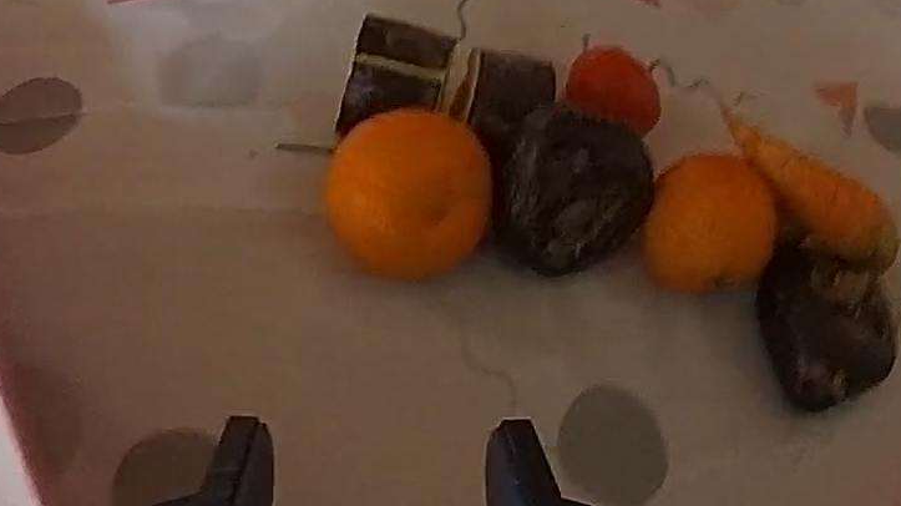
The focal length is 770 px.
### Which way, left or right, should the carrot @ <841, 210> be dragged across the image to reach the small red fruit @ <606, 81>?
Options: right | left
left

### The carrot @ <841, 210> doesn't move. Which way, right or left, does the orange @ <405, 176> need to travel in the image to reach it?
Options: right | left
right

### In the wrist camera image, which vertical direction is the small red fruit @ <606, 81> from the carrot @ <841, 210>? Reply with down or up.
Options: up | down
up

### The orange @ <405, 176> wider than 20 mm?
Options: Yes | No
Yes

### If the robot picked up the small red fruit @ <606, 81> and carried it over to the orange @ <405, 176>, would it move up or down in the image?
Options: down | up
down

